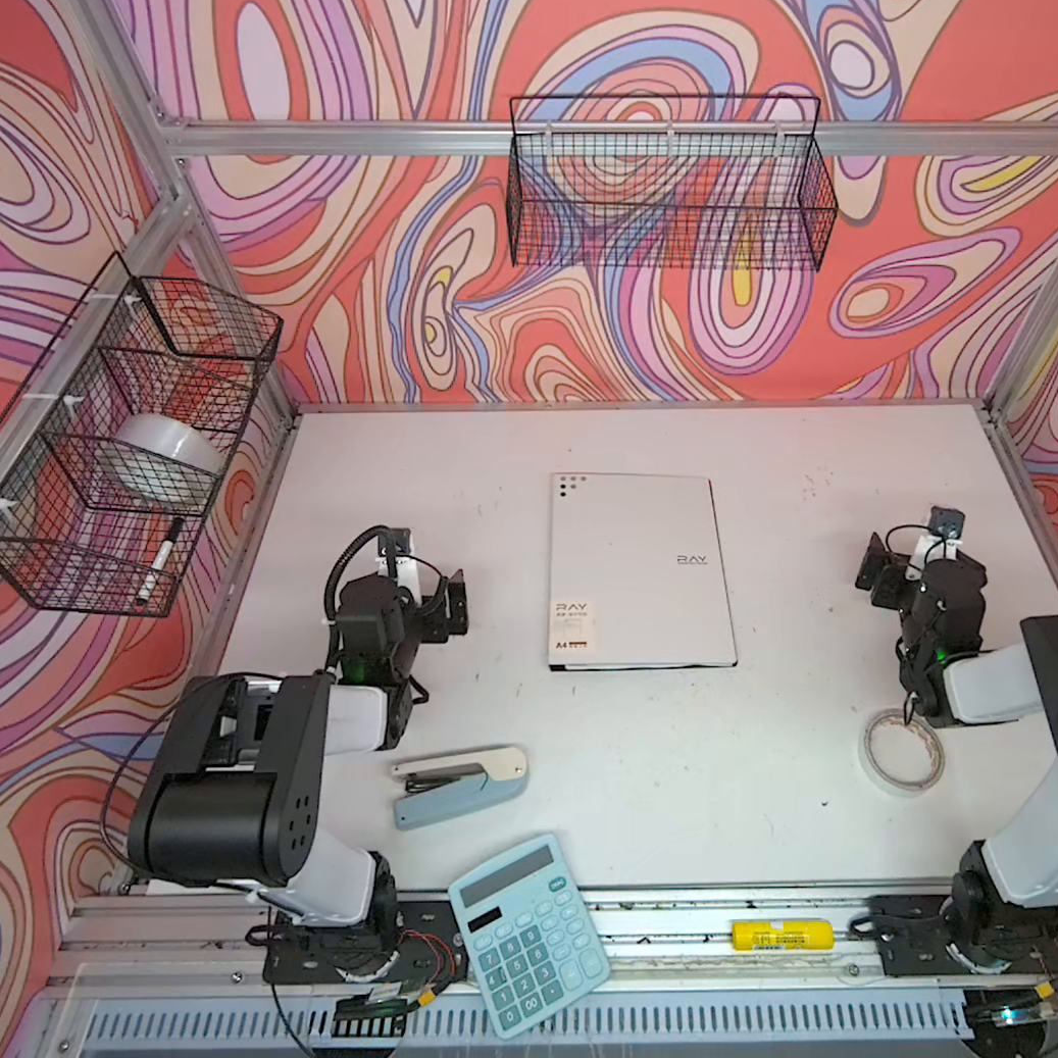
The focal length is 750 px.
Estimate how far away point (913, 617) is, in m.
0.800
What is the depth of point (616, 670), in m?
0.935
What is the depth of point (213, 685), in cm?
50.2
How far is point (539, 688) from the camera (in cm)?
92.3
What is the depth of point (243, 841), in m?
0.442
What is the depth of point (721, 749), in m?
0.882
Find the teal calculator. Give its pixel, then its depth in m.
(533, 945), 0.726 m
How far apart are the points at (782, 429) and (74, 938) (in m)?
1.097
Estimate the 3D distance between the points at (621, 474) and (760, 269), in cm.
36.6
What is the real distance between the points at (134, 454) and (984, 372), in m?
1.215
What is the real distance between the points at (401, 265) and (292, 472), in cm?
36.0
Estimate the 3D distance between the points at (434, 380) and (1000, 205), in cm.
87.8
